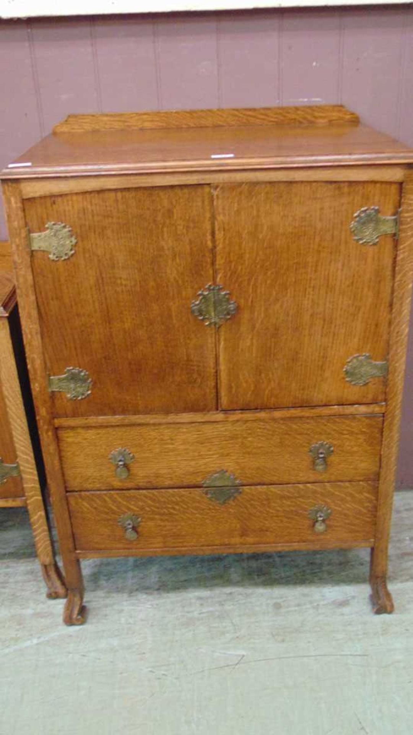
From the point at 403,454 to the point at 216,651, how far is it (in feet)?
3.23

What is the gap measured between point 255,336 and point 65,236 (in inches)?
18.8

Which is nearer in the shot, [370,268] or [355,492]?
[370,268]

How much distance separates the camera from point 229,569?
2.04 meters

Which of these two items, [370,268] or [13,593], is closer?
[370,268]

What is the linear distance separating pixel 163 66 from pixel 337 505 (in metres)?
1.30

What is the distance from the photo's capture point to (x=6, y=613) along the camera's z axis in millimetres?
1920

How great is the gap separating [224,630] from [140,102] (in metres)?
1.49

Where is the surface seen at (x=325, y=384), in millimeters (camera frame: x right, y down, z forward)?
(284, 42, 1613)

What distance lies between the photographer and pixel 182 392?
162 cm

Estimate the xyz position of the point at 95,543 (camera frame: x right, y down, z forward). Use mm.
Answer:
(-298, 473, 1814)

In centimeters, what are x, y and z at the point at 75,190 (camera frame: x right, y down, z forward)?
(-27, -37, 141)

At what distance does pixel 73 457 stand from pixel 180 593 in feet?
1.86

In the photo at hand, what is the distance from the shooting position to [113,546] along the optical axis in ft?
5.97

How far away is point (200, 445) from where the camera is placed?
1689 millimetres

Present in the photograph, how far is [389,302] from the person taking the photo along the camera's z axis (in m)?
1.52

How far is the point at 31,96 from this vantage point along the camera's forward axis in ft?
6.31

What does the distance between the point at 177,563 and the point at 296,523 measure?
48 centimetres

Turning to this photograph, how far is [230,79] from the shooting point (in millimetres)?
1906

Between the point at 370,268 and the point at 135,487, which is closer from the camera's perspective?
the point at 370,268

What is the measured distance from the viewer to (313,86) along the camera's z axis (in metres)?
1.92
